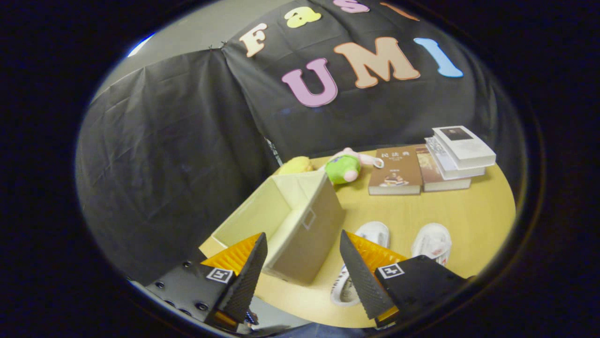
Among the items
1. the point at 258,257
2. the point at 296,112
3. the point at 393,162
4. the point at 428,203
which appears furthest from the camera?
the point at 296,112

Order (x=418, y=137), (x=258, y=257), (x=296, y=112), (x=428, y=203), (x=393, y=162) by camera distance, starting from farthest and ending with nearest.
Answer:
(x=296, y=112), (x=418, y=137), (x=393, y=162), (x=428, y=203), (x=258, y=257)

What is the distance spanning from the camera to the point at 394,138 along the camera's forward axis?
739 millimetres

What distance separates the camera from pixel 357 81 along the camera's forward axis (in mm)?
633

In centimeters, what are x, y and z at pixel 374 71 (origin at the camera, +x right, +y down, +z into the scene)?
(35.8, -60.3, 54.6)

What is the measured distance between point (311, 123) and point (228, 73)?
0.83 m

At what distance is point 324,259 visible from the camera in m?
0.30

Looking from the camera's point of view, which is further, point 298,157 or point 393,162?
point 298,157

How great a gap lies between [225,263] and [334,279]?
0.27 metres

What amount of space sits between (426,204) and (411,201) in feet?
0.15

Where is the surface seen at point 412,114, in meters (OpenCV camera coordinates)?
(0.568, -0.362, 0.598)

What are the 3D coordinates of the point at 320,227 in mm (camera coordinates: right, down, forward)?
(33, 124, 296)

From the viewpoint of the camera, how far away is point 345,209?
43.5 cm

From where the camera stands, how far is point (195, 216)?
64.8 centimetres

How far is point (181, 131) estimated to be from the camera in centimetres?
60.6

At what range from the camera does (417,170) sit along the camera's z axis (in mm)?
389

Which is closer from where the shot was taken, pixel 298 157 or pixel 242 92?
pixel 298 157

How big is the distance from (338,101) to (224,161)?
0.78 metres

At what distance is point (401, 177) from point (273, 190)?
38.6 cm

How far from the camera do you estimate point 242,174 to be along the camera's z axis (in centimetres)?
96.6

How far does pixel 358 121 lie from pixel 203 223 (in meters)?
1.09

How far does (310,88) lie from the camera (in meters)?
0.77

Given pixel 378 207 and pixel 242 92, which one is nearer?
pixel 378 207
